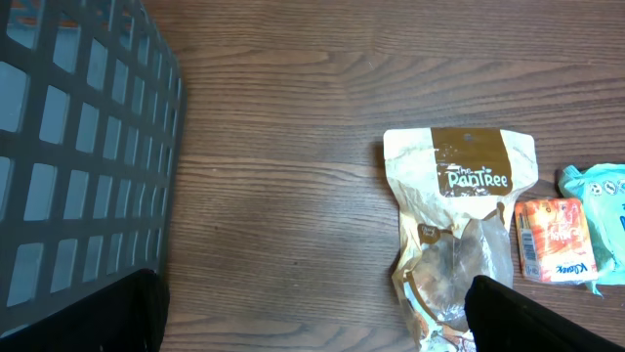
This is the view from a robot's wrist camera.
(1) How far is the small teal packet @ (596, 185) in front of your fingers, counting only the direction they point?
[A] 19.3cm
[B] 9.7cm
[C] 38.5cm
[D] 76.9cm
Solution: A
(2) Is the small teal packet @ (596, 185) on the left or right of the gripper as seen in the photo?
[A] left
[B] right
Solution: B
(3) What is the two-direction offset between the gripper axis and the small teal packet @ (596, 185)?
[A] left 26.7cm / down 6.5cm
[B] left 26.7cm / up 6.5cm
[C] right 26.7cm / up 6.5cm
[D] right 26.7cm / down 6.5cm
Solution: D
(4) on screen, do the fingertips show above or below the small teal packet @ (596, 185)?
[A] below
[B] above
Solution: A
